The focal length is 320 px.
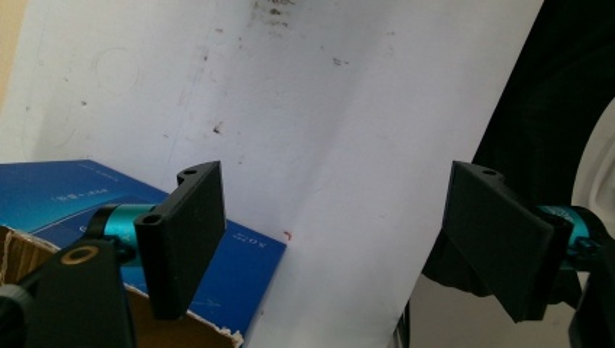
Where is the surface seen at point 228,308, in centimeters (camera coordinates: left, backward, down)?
(5.2, -20.8, 8.9)

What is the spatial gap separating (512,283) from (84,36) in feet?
1.417

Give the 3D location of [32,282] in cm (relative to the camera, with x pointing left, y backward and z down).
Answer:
(5.4, -6.1, 2.1)

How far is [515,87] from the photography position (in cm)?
32.4

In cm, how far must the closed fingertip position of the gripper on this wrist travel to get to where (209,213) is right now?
4.4

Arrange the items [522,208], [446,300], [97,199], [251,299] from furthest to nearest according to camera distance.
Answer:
[446,300], [97,199], [251,299], [522,208]

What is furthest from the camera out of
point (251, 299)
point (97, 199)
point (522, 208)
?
point (97, 199)

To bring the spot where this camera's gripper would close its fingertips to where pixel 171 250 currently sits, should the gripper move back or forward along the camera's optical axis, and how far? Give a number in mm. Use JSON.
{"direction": "back", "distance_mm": 42}

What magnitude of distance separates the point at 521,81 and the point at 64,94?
49.3 centimetres

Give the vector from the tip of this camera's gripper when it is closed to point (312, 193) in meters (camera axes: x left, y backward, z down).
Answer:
(0.004, -0.221, 0.013)

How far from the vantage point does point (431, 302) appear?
3.110 feet

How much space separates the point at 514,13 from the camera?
0.298 metres

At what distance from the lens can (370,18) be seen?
0.310 meters

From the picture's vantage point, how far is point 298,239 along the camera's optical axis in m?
0.341

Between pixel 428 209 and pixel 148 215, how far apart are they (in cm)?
30.2

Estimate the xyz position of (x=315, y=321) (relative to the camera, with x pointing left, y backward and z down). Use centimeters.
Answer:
(-0.9, -34.8, 16.3)

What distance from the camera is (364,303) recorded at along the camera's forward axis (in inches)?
13.45

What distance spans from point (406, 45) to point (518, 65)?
0.396 feet

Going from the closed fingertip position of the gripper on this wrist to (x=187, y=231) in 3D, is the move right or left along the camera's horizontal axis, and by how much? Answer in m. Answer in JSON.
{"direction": "left", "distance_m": 0.040}

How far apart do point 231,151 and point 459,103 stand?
238 mm

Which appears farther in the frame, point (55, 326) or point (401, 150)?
point (401, 150)

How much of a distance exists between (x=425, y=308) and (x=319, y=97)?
868 millimetres

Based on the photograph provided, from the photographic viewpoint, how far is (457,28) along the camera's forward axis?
0.997ft

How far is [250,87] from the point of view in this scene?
329 millimetres

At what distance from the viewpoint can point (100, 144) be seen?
0.350 metres

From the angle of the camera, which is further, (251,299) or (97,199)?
(97,199)

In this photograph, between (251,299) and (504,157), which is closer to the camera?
(251,299)
